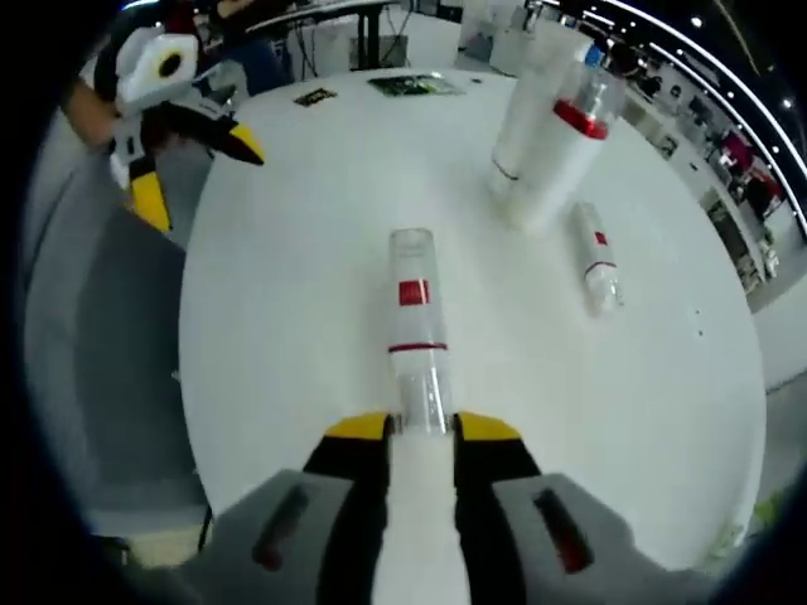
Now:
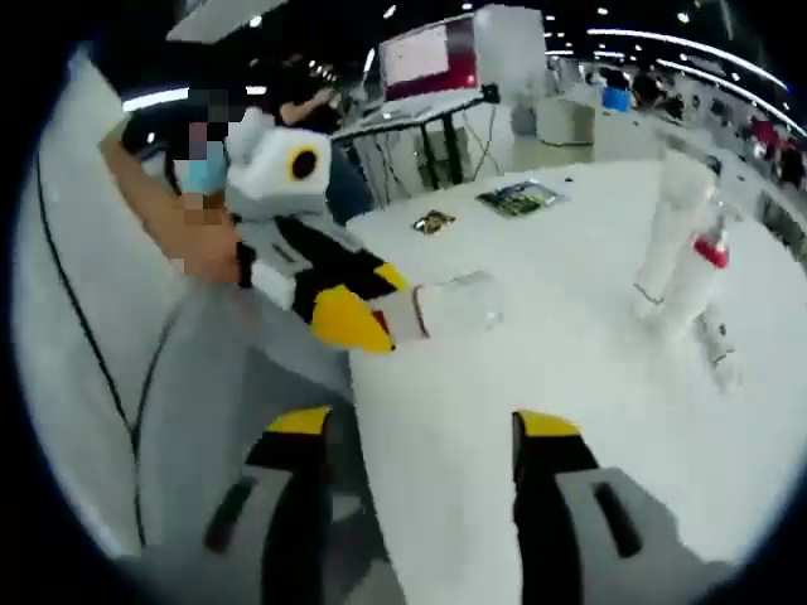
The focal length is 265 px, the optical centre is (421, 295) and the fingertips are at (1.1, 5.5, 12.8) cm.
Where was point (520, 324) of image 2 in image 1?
[358, 190]
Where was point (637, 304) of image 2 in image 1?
[492, 181]
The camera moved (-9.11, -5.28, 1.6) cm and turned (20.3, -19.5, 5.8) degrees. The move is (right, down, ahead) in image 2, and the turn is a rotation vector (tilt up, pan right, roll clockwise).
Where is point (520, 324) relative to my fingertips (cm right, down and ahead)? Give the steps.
Match in image 1: (358, 190)
Lens distortion: too large to triangulate
Depth ≈ 26.9 cm
Right of the camera ≈ 10.5 cm
Down from the camera ≈ 3.1 cm
From the fingertips = (right, down, depth) - fingertips = (10.5, 3.1, 26.9) - (1.1, 5.5, 12.8) = (9.4, -2.4, 14.1) cm
If I closed now, would that point be between the fingertips? no
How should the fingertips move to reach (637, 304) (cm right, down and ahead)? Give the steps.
Match in image 1: (492, 181)
Lens distortion: too large to triangulate
Depth ≈ 22.5 cm
Right of the camera ≈ 24.3 cm
Down from the camera ≈ 1.0 cm
From the fingertips = (right, down, depth) - fingertips = (24.3, 1.0, 22.5) - (1.1, 5.5, 12.8) = (23.2, -4.5, 9.7) cm
If I closed now, would that point be between the fingertips? no
